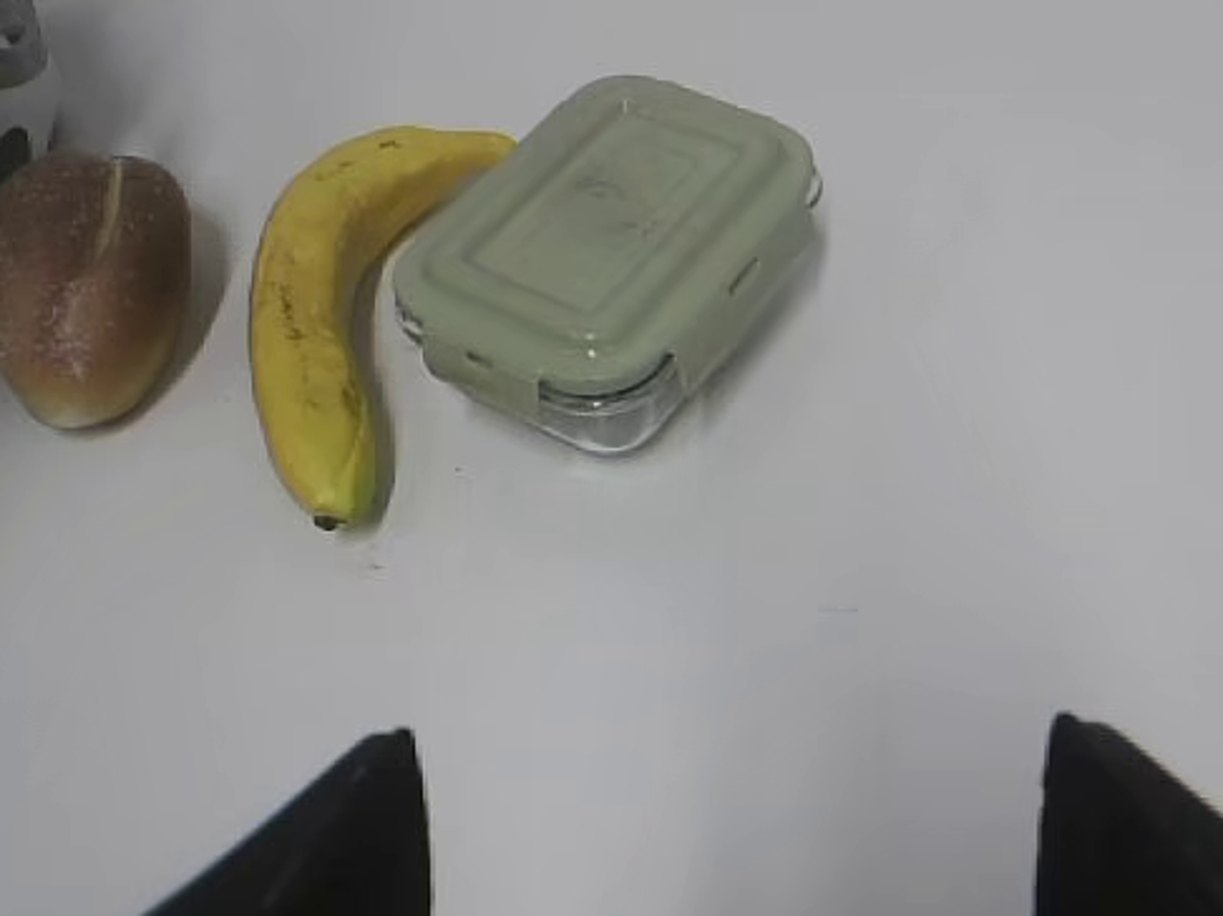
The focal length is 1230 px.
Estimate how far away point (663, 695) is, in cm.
37.7
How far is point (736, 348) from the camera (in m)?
0.456
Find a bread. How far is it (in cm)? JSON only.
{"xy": [79, 283], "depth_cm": 41.3}
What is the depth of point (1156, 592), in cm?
39.0
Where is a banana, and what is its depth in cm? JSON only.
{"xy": [366, 189], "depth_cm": 46.6}
